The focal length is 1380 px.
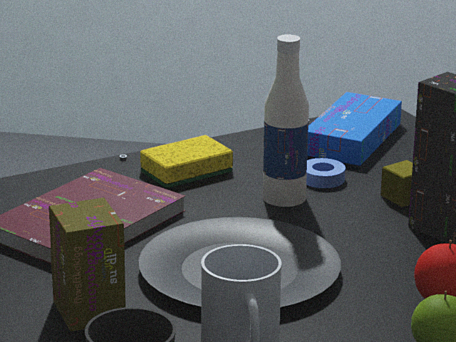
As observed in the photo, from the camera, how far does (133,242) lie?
1783 mm

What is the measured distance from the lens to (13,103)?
4.498 meters

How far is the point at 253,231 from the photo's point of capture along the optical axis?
70.58 inches

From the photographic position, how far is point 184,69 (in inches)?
171.28

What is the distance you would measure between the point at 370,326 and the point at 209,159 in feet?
1.508

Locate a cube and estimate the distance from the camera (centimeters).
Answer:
[397, 182], 188.3 centimeters

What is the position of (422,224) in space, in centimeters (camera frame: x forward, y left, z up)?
(181.2, -25.4, -7.0)

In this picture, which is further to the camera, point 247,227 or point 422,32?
point 422,32

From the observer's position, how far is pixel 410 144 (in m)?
2.093

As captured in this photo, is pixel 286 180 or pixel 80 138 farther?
pixel 80 138

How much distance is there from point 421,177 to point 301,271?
0.708 ft

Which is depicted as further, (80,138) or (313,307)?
(80,138)

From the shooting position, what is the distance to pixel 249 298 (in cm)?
146.7

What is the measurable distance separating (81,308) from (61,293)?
0.036 m

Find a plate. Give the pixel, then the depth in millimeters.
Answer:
(194,239), 1771 millimeters

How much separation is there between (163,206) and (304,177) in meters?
0.201

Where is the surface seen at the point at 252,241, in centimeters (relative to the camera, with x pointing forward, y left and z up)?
(177.8, -3.2, -9.0)

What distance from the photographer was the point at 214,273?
1.551m

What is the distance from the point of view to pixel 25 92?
4474 millimetres
